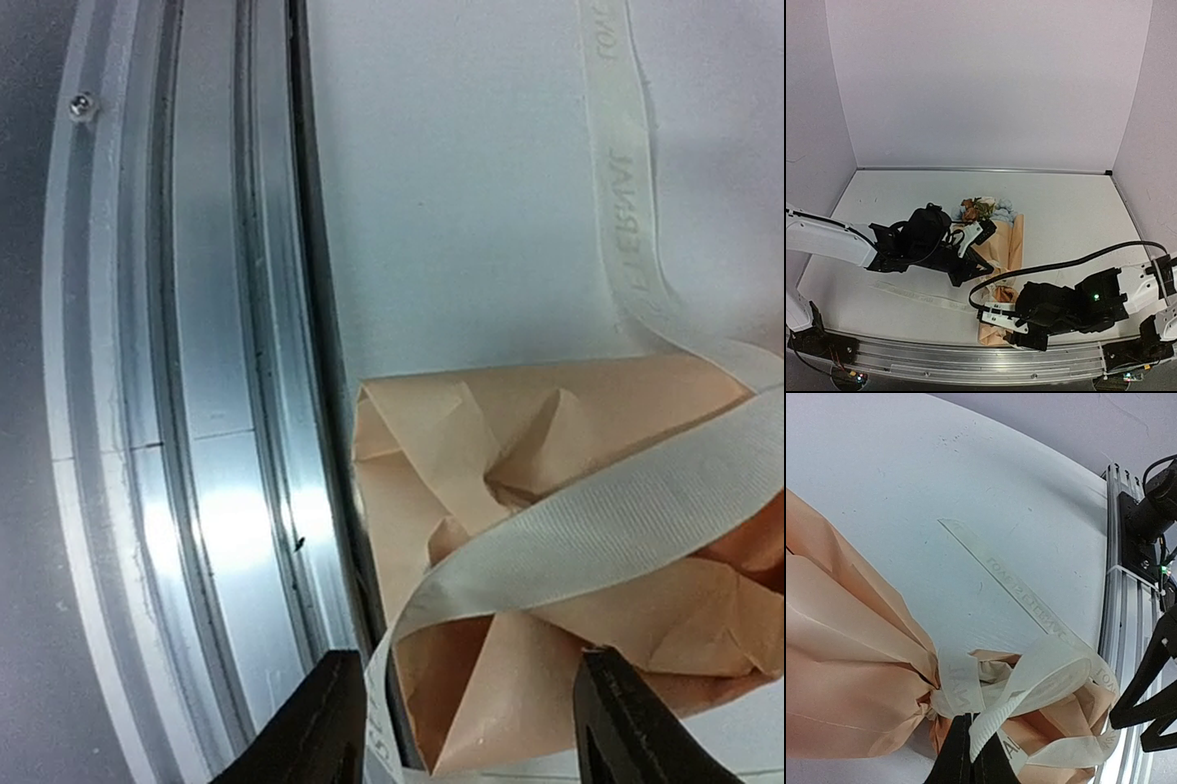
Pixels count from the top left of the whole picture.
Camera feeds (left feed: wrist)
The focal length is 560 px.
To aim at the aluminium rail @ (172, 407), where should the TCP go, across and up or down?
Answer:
left by 91 millimeters, then up by 16 millimeters
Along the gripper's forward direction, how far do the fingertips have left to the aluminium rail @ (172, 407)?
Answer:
74 millimeters
